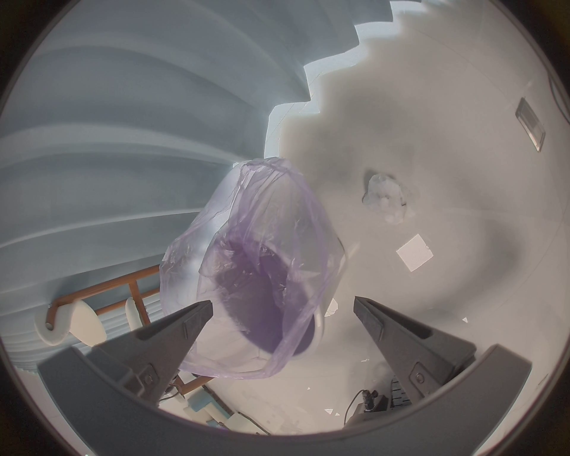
Depth reading at the spot at (x=275, y=119) (cm)?
Answer: approx. 46.1 cm
What's the camera depth reading for the spot at (x=375, y=98) (cm)?
Answer: approx. 27.6 cm
The spot at (x=375, y=98) is how far from the spot at (x=145, y=209) (cm)?
Answer: approx. 63.9 cm
How far is it from the spot at (x=350, y=164) over to the spot at (x=207, y=153) (cm)?
Answer: approx. 35.7 cm
